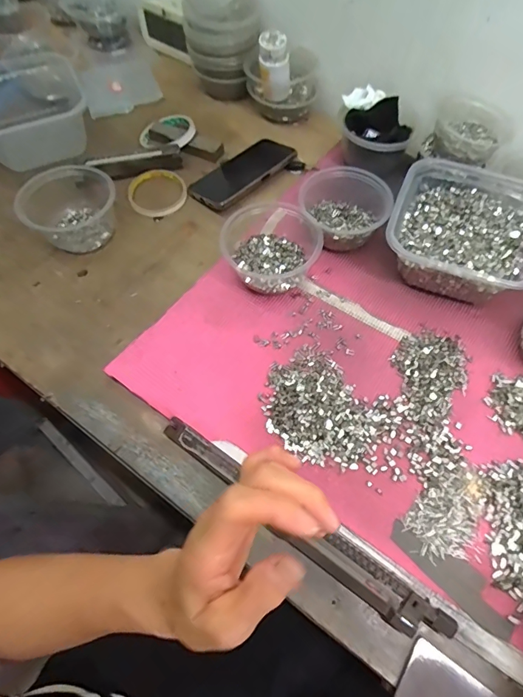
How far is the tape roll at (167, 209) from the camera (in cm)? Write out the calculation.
Opposite edges: (127, 194), (187, 194)
Real size ≈ 8.7 cm
Apparent size = 187 − 127 = 60 px
Focal length ≈ 430 px
Depth = focal length × real size / apparent size = 430 × 8.7 / 60 = 62.3 cm
